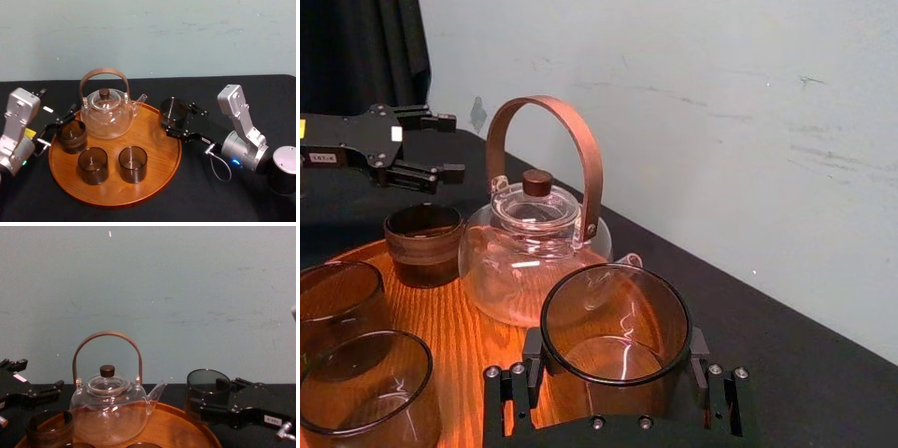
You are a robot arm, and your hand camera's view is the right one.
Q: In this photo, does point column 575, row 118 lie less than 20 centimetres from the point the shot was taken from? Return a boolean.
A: False
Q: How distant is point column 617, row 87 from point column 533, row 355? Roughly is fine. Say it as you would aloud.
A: Forty-two centimetres.
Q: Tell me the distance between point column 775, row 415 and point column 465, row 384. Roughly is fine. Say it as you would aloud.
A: Twenty-four centimetres.
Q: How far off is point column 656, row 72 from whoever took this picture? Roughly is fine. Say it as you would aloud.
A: Forty-five centimetres.
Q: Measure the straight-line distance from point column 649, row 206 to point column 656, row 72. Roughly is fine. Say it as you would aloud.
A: Eighteen centimetres.
